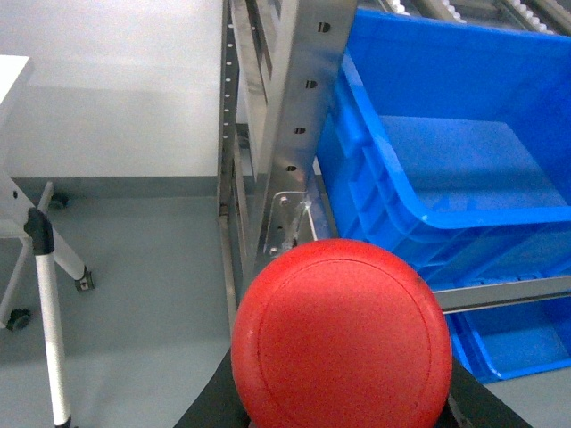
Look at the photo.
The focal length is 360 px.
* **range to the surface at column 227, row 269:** 117 cm
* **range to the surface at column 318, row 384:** 7 cm
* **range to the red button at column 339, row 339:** 7 cm
